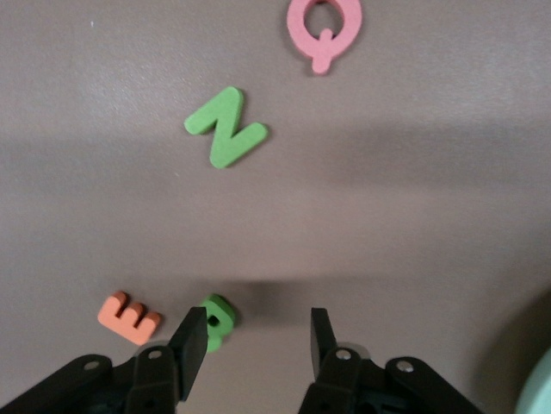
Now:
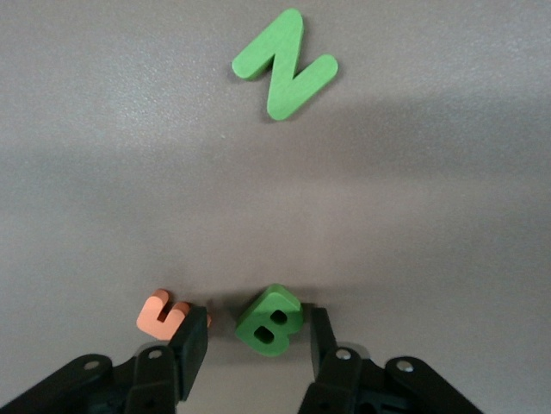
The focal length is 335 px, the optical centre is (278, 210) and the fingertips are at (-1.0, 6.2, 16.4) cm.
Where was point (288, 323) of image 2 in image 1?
[221, 325]
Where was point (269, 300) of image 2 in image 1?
[206, 306]
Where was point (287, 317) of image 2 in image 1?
[220, 321]
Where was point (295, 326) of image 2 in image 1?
[226, 328]
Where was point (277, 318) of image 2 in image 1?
[212, 322]
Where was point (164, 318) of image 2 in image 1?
[121, 316]
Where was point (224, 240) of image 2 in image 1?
[174, 255]
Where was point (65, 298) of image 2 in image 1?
[40, 293]
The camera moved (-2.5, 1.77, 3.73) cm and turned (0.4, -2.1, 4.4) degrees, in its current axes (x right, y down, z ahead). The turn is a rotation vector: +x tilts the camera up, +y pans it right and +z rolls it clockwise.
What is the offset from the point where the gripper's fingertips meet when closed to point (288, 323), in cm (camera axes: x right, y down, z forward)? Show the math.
Match in image 1: (221, 325)
Lens distortion: small
Without the rotation = (221, 325) rotated by (-0.4, 2.1, -4.4) degrees = (242, 331)
Parallax in x = 242 - 288 = -46 px
Pixels from centre = 242 - 278 = -36 px
Depth = (focal length * move right - pixels from centre * move ahead) / parallax = (335 * (-2.5) - (-36) * 3.73) / (-46) = (-837.5 - (-134.28)) / (-46) = -703.22 / (-46) = 15.3 cm
Right of the camera = (x - centre x) * depth / focal length = (288 - 278) * 15.3 / 335 = 0.5 cm
Down from the camera = (y - centre y) * depth / focal length = (323 - 210) * 15.3 / 335 = 5.2 cm
Offset = (right, down, depth) - fingertips = (0.5, 5.2, 15.3) - (-1.0, 6.2, 16.4) = (1.5, -1.0, -1.1) cm
Between the fingers? maybe
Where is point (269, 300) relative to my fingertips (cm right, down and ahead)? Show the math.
Match in image 1: (206, 306)
Lens distortion: small
Without the rotation = (206, 306) rotated by (-0.4, 2.1, -4.4) degrees = (226, 313)
Parallax in x = 226 - 269 = -43 px
Pixels from centre = 226 - 278 = -52 px
Depth = (focal length * move right - pixels from centre * move ahead) / parallax = (335 * (-2.5) - (-52) * 3.73) / (-43) = (-837.5 - (-193.96)) / (-43) = -643.54 / (-43) = 15.0 cm
Right of the camera = (x - centre x) * depth / focal length = (269 - 278) * 15.0 / 335 = -0.4 cm
Down from the camera = (y - centre y) * depth / focal length = (300 - 210) * 15.0 / 335 = 4.0 cm
Offset = (right, down, depth) - fingertips = (-0.4, 4.0, 15.0) - (-1.0, 6.2, 16.4) = (0.6, -2.2, -1.4) cm
Between the fingers? no
